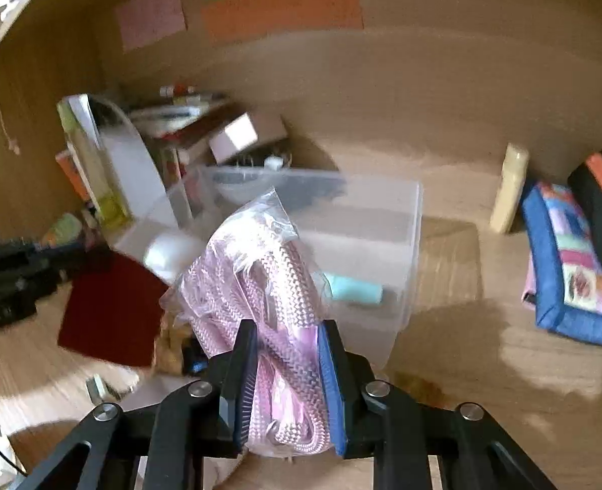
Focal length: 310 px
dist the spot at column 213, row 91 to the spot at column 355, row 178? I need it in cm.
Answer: 24.5 cm
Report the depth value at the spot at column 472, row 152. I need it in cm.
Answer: 30.3 cm
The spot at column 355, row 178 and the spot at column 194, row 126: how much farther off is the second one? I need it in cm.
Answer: 5.0 cm
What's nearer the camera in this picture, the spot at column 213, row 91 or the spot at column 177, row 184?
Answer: The spot at column 177, row 184
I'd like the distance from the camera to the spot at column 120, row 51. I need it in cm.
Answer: 36.8 cm
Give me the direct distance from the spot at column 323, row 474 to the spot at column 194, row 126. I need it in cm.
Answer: 36.0 cm
